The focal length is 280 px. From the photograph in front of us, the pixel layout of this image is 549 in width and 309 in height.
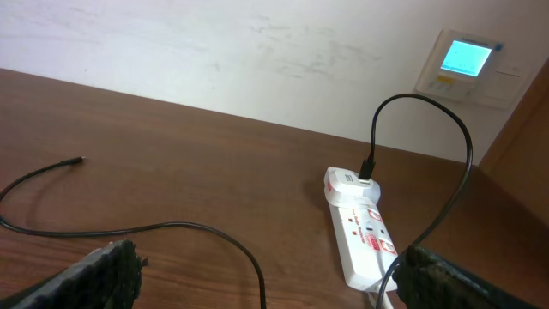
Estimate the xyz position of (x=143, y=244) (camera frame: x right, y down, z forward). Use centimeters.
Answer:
(-13.3, 9.4, 28.8)

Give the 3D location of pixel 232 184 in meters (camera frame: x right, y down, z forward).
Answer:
(-0.058, 0.046, 0.406)

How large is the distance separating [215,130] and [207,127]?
18mm

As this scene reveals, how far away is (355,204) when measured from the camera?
368 millimetres

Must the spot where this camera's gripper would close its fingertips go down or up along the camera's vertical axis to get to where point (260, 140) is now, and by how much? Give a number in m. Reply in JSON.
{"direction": "up", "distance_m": 0.061}

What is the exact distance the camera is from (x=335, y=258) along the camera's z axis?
0.33 meters

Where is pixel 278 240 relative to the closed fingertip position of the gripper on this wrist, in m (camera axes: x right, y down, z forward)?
(0.008, 0.069, 0.238)

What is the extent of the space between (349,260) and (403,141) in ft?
1.46

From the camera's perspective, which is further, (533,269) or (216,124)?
(216,124)

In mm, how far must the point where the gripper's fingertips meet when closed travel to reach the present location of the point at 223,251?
225

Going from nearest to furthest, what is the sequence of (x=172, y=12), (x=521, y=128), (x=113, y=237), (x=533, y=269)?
1. (x=113, y=237)
2. (x=533, y=269)
3. (x=172, y=12)
4. (x=521, y=128)

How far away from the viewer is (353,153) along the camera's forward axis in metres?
0.59

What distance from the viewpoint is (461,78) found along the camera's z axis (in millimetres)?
578

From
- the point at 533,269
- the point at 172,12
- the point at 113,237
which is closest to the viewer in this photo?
the point at 113,237

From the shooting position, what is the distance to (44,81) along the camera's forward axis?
0.57m

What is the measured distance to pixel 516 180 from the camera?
0.58 meters

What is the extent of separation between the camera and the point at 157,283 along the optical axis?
0.25m

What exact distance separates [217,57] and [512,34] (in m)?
0.58

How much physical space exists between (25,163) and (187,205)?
214mm

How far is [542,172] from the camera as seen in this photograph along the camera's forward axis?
53.5 centimetres

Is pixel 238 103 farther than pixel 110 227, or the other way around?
pixel 238 103

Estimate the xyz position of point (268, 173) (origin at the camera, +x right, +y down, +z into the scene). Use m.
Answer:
(-0.005, 0.033, 0.452)

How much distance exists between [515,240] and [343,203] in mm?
313

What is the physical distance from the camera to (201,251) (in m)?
0.29

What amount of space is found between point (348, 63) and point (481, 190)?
14.96 inches

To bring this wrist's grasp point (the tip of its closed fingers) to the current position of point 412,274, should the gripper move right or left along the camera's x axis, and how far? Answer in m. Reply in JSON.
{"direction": "right", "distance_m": 0.045}

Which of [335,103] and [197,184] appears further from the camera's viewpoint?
[335,103]
